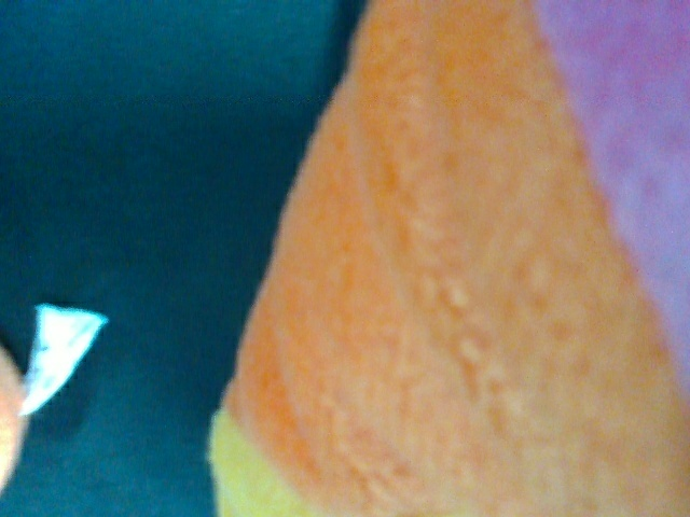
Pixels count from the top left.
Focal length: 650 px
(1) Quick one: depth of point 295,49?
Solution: 18.6 centimeters
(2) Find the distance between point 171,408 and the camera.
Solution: 18.7 centimeters
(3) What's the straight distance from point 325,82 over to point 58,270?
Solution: 9.2 centimeters
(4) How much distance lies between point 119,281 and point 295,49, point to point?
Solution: 8.3 centimeters
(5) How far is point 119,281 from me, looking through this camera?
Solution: 18.7 centimeters
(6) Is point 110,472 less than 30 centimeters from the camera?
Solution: yes
